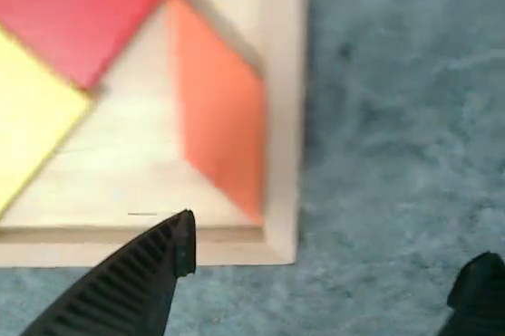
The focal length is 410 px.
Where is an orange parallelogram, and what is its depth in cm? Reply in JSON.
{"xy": [220, 113], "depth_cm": 13.1}
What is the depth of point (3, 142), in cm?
13.7
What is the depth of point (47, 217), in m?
0.147
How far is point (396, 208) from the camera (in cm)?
14.7
